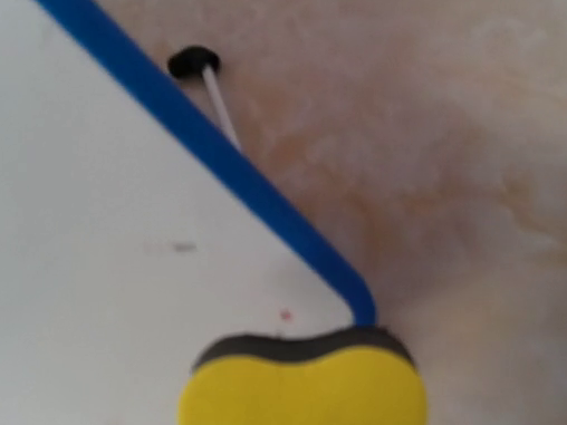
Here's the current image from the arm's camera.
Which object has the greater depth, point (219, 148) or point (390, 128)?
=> point (390, 128)
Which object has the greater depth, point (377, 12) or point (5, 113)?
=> point (377, 12)
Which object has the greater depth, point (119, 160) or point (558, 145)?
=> point (558, 145)
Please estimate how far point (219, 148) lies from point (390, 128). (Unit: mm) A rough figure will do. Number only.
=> 95
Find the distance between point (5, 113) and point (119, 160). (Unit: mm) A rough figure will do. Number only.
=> 21
